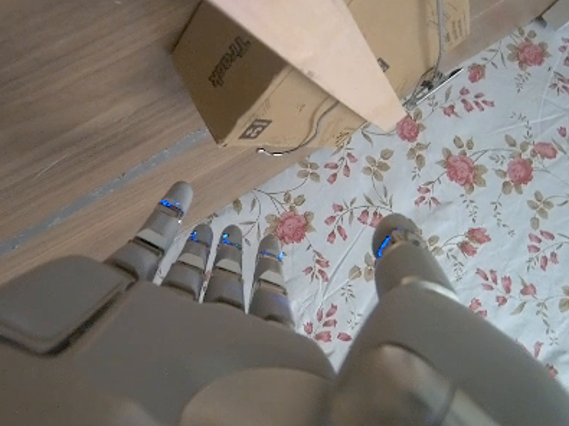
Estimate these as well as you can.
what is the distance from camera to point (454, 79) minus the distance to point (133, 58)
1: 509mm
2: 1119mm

1

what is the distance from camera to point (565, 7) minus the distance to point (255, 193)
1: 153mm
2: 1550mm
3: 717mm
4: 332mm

1

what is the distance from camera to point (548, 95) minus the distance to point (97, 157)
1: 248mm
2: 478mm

2

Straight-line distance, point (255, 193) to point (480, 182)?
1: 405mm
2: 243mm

1

